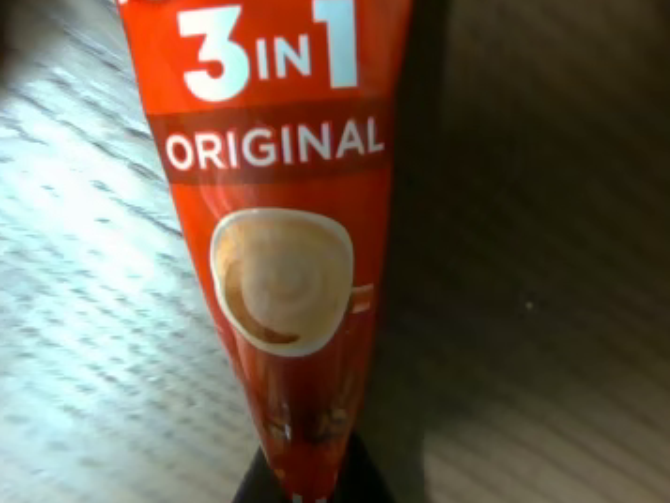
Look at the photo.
pixel x=40, y=357 distance from lens ... 0.096 m
sensor-to-pixel x=509, y=213 distance ... 0.085 m
pixel x=507, y=306/pixel x=243, y=130 closer to camera ... pixel x=243, y=130
shallower of pixel x=194, y=59 and pixel x=485, y=299 ... pixel x=194, y=59
measured depth of pixel x=464, y=107 ... 0.079 m
